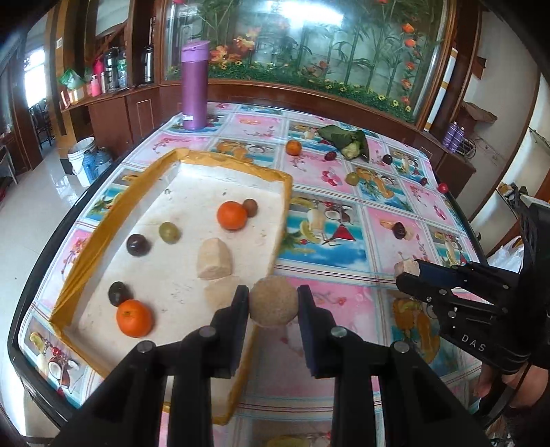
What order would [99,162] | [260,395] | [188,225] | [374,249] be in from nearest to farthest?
[260,395], [188,225], [374,249], [99,162]

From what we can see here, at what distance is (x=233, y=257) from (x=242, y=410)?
15.7 cm

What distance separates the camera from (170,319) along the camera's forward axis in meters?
0.17

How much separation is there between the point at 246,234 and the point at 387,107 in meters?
1.40

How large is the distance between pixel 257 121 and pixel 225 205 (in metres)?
0.36

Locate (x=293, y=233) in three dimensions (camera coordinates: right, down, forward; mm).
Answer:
(27, -4, 266)

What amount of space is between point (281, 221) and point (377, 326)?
0.17 meters

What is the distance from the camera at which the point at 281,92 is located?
1037mm

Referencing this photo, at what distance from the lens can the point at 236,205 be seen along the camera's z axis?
0.791ft

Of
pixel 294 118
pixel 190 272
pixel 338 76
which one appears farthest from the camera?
pixel 338 76

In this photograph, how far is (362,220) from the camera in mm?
302

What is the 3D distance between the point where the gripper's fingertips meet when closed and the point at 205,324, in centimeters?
9.0

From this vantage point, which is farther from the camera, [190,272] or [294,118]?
[294,118]

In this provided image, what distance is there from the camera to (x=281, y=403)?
139mm

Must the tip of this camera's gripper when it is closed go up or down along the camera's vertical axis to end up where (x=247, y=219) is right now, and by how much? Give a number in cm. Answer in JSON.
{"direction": "up", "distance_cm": 5.6}

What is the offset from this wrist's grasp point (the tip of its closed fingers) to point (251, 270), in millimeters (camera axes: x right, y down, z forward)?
(-21, 0, 91)

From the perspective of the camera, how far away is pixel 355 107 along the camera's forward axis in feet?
3.41

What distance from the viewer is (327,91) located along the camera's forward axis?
40.78 inches

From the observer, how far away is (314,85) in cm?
102.4

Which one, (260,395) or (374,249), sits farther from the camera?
(374,249)

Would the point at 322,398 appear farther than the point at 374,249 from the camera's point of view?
No

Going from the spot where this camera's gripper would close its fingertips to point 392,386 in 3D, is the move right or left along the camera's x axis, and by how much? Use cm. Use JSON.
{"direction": "right", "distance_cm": 4.2}

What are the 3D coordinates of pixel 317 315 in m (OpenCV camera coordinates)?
(0.021, 0.036, 0.089)

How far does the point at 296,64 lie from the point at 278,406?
1.46 metres

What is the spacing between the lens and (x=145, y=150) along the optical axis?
347mm

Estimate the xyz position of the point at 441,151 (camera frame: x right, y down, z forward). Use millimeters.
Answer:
(1160, -585, 1006)

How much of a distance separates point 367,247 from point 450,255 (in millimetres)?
208
